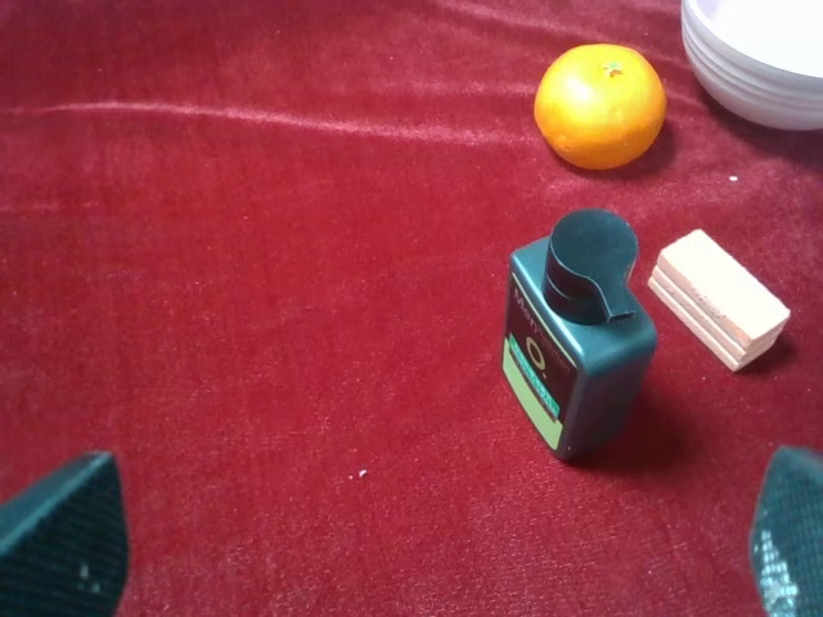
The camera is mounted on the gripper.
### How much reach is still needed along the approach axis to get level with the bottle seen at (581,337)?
Close to 169mm.

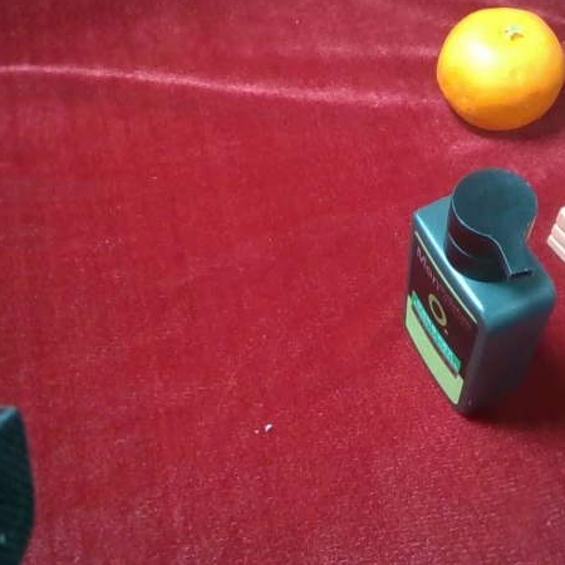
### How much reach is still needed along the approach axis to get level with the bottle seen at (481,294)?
Close to 169mm.

